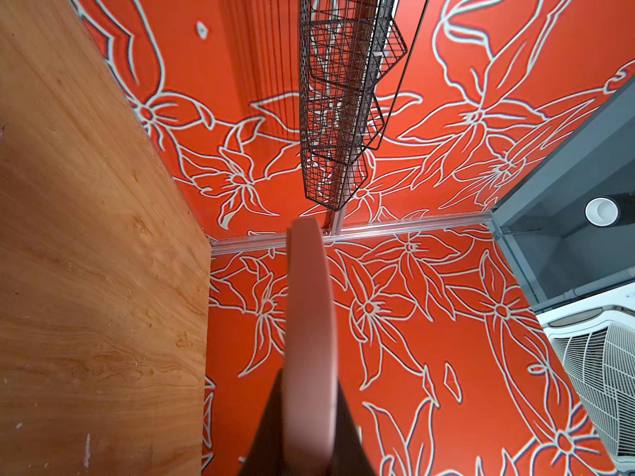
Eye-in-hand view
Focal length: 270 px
the point at <535, 78> depth estimate: 527 millimetres
the point at <33, 138> depth from viewpoint: 224 millimetres
3D dist the point at <535, 78> to the point at <47, 307>: 800 millimetres
distance from camera to the point at <403, 241>: 918 millimetres
the point at <408, 373> distance from lens: 741 millimetres
